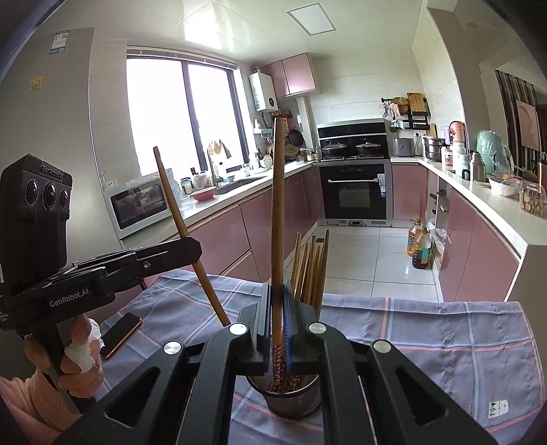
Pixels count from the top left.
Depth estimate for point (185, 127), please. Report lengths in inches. About 65.8 in from the camera.
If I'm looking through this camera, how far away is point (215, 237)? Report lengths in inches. Point (215, 237) sits about 42.7 in away.
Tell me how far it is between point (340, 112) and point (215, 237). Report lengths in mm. About 2389 mm apart.
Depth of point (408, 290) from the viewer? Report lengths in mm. I'd say 1237 mm.
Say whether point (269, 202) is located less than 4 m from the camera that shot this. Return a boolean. True
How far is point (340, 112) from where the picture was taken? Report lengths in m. Looks like 2.441 m.
